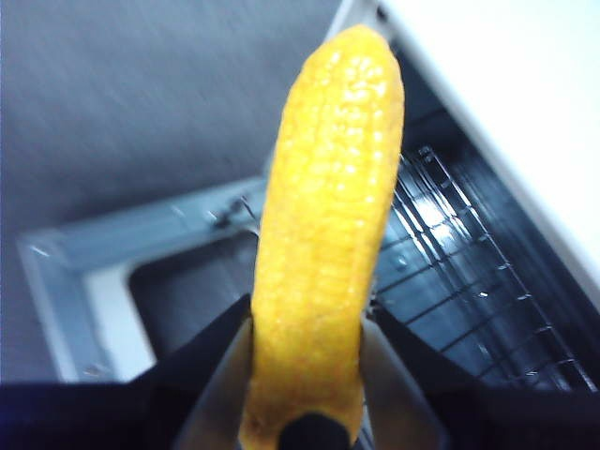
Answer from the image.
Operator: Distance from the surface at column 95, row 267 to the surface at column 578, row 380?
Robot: Around 33.5 centimeters
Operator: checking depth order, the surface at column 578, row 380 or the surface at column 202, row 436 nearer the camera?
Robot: The surface at column 202, row 436
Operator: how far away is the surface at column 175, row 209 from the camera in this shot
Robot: Around 25.6 centimeters
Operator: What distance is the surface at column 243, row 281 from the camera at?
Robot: Around 30.0 centimeters
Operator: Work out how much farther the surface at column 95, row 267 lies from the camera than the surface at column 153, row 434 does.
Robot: Around 15.3 centimeters
